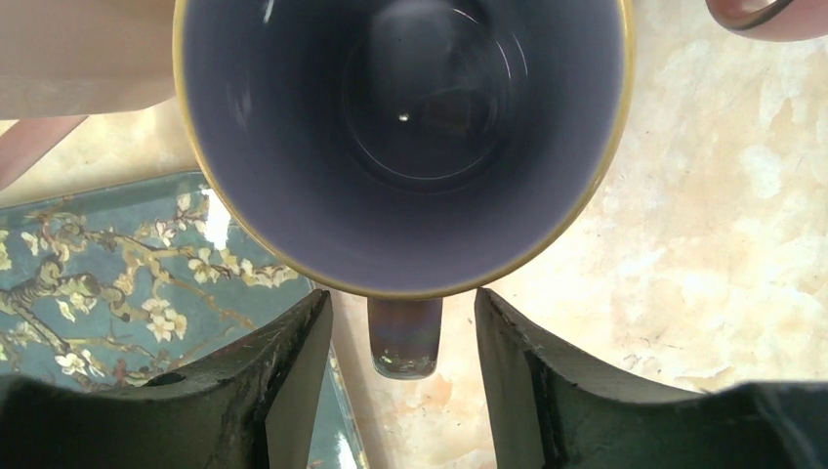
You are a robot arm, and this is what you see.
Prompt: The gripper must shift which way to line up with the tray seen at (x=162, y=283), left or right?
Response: left

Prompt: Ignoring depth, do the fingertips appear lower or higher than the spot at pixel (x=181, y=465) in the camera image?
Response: higher

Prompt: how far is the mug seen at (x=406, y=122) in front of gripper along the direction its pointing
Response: approximately 7.3cm

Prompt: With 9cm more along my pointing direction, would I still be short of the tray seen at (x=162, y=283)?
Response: no

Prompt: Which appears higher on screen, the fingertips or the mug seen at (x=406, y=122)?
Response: the mug seen at (x=406, y=122)

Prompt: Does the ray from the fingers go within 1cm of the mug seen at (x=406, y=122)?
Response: no

